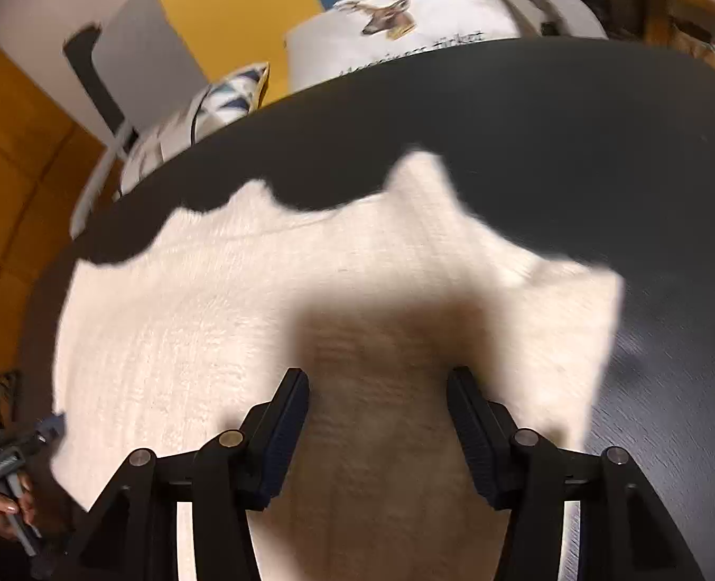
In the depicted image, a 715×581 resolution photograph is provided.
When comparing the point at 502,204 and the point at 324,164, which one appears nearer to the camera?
the point at 502,204

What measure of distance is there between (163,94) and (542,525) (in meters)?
1.148

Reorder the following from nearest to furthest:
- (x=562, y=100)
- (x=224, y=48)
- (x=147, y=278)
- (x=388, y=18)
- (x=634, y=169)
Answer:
(x=634, y=169) < (x=562, y=100) < (x=147, y=278) < (x=388, y=18) < (x=224, y=48)

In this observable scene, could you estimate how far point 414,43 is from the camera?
454 mm

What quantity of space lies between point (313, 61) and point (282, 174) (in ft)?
1.520

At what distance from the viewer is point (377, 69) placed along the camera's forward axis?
26.9cm

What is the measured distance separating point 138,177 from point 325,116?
2.213 ft

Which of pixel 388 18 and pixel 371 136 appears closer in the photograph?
pixel 371 136

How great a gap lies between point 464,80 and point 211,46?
80.1cm

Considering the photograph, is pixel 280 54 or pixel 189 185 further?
pixel 280 54

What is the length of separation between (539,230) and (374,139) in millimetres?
136

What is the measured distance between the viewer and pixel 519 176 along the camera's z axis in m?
0.166

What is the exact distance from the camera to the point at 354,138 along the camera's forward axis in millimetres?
232

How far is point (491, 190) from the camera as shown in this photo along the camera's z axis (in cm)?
16.9

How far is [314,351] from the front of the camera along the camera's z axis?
144 millimetres

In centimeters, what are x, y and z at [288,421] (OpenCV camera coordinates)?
(-2.2, 4.1, 9.6)

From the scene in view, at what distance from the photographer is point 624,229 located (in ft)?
0.423

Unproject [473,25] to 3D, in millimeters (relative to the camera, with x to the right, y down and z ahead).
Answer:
(201, -478, 409)

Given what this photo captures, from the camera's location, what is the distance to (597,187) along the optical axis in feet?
0.470

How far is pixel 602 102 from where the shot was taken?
0.161 metres

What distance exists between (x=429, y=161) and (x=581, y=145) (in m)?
0.105

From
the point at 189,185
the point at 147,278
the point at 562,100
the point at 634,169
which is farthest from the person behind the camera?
the point at 189,185

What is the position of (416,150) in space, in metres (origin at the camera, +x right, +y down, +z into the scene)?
(0.039, -0.095, 0.203)
